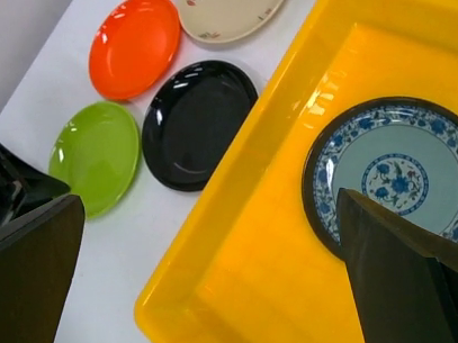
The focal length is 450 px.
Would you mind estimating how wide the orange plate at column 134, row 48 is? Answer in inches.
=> 5.8
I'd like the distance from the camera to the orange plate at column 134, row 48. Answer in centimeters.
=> 58.7
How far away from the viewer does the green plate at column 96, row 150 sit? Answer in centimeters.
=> 56.8
